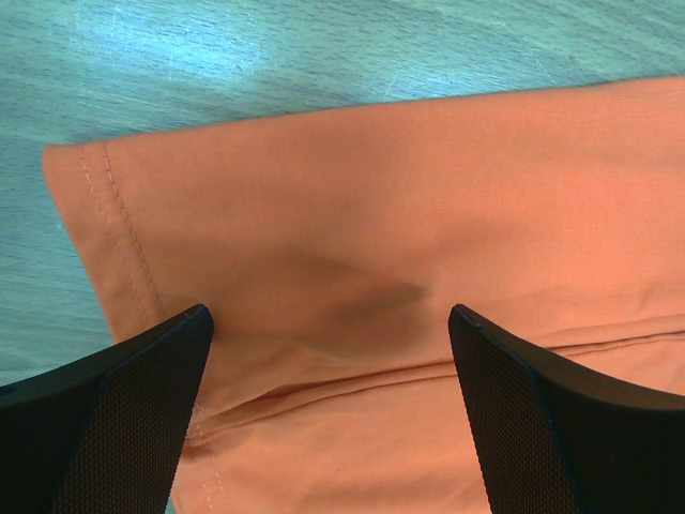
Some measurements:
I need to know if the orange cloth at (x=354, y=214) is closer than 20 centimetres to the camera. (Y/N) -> Y
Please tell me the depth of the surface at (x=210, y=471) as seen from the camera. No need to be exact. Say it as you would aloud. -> Eighteen centimetres
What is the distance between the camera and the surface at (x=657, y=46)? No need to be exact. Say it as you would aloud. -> Fifteen centimetres
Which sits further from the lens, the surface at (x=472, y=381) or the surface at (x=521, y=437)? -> The surface at (x=472, y=381)
